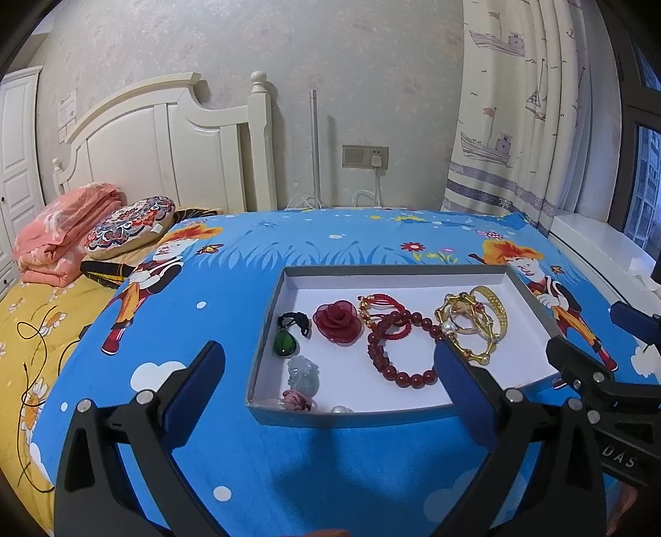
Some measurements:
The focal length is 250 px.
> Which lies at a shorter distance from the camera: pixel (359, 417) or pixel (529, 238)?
The closer one is pixel (359, 417).
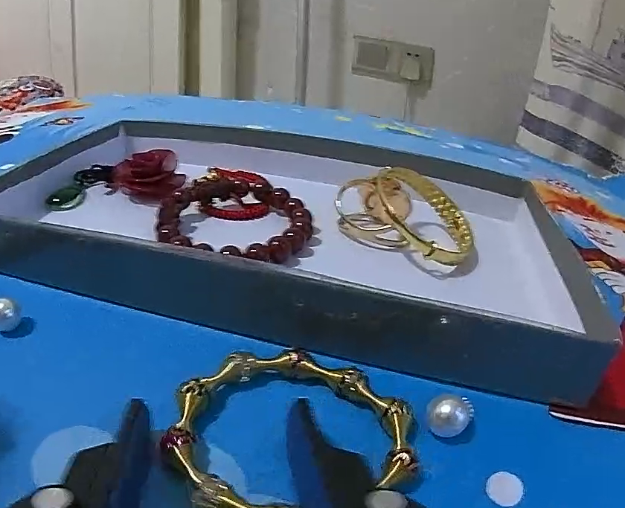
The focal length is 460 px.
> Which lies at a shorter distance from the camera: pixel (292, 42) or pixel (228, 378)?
The closer one is pixel (228, 378).
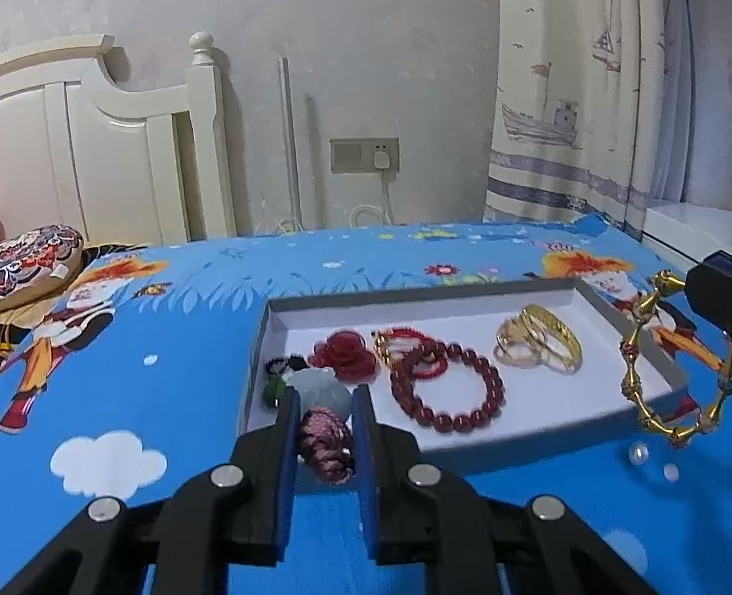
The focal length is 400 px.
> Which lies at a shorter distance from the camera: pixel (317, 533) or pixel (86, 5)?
The closer one is pixel (317, 533).
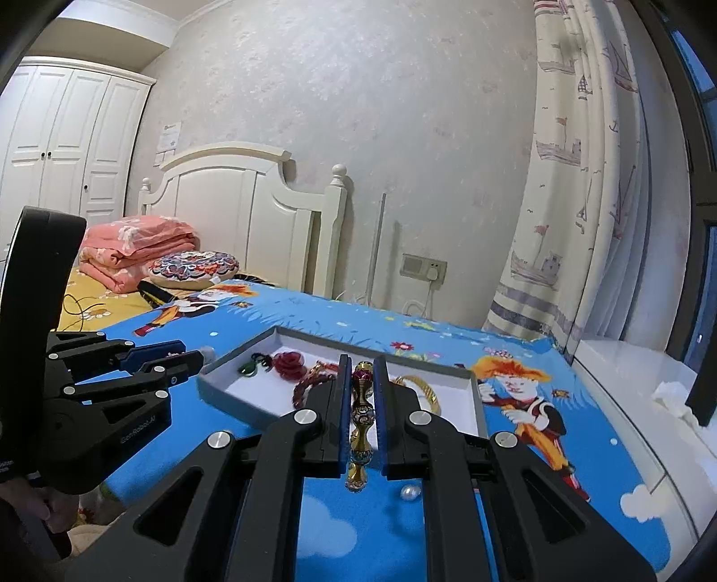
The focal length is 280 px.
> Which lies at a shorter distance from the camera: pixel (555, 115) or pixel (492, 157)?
The closer one is pixel (555, 115).
